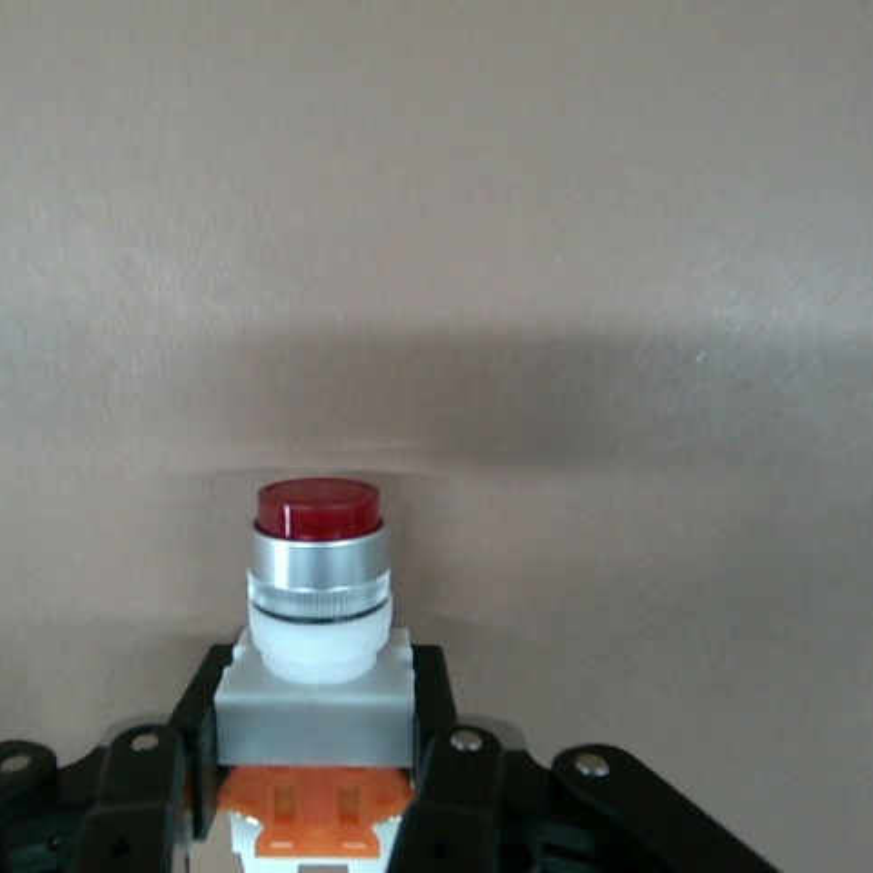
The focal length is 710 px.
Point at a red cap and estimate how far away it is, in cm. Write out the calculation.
Position in the image: (315, 510)
Opposite edges: (259, 510), (379, 510)
Size in pixels = 379 − 259 = 120 px
True size ≈ 2.3 cm
Depth = focal length × true size ÷ size in pixels = 710 × 2.3 ÷ 120 = 13.6 cm
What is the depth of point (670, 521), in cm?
16.4
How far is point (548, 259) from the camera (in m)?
0.16
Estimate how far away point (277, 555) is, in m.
0.13
